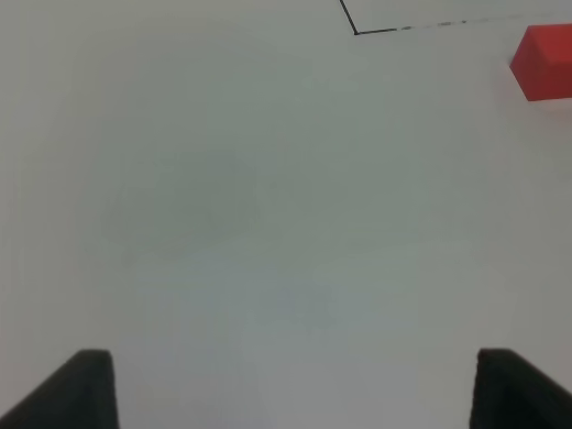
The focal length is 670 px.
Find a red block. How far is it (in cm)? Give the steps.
Location: (554, 62)
Opposite edges: (551, 25), (557, 98)
Apparent span = sqrt((557 - 551)^2 + (98 - 25)^2) = 73 px
Real span: about 5.3 cm
Depth = focal length * real span / apparent span = 670 * 5.3 / 73 = 48.6 cm
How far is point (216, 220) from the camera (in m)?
0.41
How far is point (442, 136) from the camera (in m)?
0.47
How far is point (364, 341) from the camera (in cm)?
37.2
